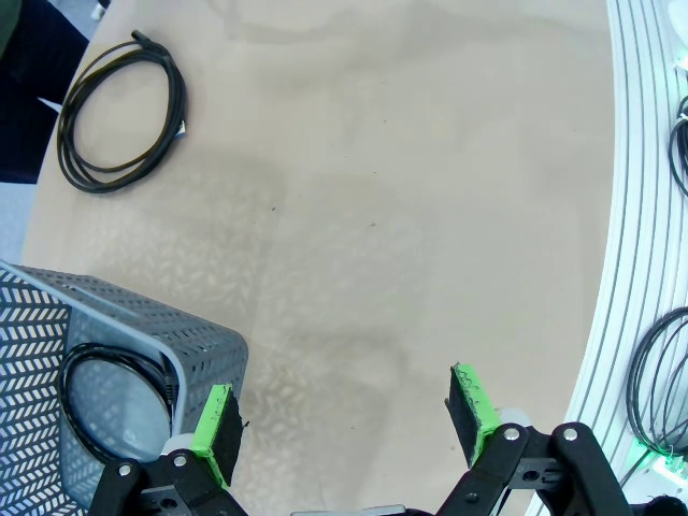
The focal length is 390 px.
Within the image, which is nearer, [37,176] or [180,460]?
[180,460]

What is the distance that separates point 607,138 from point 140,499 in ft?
1.342

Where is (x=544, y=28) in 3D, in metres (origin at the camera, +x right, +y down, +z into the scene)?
(0.200, -0.234, 0.302)

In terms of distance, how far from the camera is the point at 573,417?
1.393 ft

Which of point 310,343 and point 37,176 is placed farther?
point 37,176

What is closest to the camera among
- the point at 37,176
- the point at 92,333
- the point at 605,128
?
the point at 605,128

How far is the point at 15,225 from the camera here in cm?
122.0

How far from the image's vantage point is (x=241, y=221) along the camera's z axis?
1.052ft

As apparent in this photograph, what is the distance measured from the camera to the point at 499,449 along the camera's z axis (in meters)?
0.083

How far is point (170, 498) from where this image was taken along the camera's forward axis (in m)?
0.079

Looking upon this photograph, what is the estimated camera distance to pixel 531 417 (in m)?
0.289

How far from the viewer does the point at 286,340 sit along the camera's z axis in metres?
0.313

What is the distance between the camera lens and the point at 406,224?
307 millimetres

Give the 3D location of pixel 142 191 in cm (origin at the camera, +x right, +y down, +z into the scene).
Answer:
(-19.1, -6.8, 33.3)

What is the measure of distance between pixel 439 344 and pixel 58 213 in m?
0.409

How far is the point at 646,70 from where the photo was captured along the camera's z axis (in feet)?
1.388

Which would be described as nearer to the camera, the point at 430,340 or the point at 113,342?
the point at 430,340

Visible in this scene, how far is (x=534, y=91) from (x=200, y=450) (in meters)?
0.362

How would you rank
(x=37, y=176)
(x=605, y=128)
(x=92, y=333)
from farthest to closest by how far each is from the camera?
(x=37, y=176)
(x=92, y=333)
(x=605, y=128)

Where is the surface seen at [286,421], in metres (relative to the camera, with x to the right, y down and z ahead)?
(-0.049, 0.134, 0.309)

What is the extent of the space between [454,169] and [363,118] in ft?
0.285

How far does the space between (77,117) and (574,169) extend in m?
0.515

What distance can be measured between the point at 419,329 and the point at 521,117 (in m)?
0.204
